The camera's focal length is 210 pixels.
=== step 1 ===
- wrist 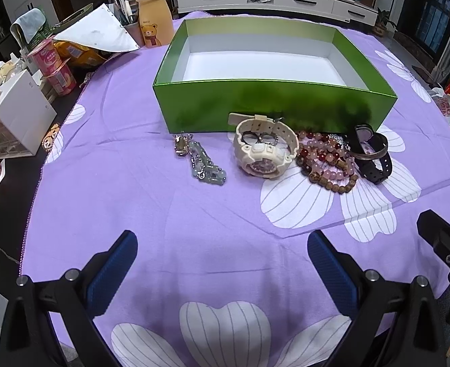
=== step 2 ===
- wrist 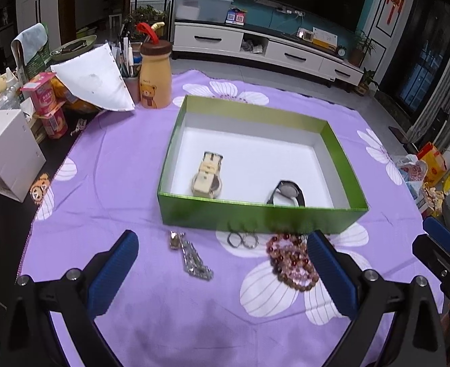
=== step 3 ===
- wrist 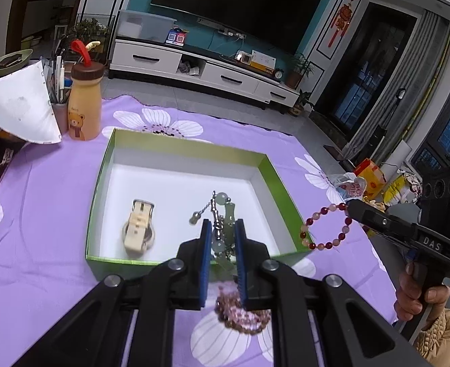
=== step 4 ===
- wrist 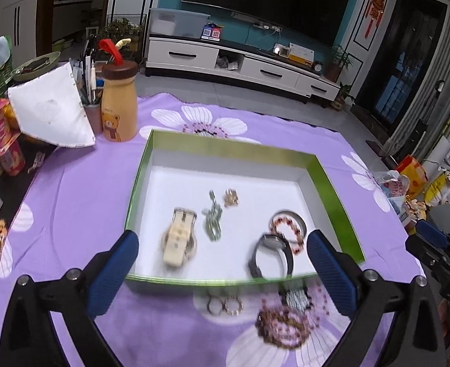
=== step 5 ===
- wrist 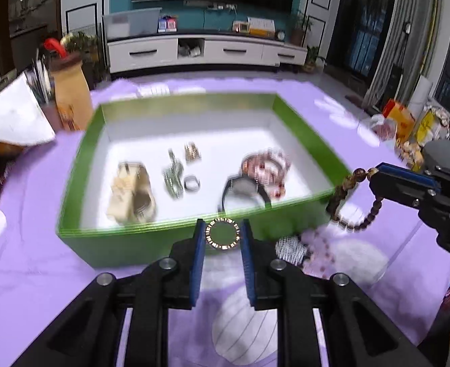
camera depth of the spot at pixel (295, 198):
25.6 centimeters
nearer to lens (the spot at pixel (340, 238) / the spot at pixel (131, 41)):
The spot at pixel (340, 238)
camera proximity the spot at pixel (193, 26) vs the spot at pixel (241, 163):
The spot at pixel (241, 163)
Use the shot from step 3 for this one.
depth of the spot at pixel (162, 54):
144.3 centimeters
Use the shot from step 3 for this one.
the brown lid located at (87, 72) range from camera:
24.3 centimeters
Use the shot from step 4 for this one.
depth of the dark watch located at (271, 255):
27.0 centimeters
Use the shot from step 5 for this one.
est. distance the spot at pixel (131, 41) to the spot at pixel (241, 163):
166.7 centimeters
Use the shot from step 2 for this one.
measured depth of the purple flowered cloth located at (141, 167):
30.7 centimeters
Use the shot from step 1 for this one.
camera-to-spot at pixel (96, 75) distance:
31.9 centimeters
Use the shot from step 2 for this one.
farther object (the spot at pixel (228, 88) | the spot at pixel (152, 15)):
The spot at pixel (152, 15)
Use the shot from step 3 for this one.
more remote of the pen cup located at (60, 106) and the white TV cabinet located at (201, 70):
The white TV cabinet
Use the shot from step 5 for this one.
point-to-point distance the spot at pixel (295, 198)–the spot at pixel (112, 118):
27.8 centimeters
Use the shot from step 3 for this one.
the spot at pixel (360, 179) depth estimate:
111.1 centimeters
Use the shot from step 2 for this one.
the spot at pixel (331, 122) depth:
51.5 centimeters
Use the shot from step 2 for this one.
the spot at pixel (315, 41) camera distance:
167.4 centimeters
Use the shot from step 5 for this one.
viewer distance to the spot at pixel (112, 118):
25.8 centimeters
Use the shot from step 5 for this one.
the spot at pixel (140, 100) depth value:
25.4 centimeters
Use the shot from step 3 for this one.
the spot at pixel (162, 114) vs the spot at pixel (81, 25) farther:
The spot at pixel (81, 25)
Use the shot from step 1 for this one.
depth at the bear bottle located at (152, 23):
30.3 centimeters
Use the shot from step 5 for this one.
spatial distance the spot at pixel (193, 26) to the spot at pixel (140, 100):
196.6 centimeters
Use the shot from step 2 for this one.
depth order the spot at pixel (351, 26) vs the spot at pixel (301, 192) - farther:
The spot at pixel (351, 26)
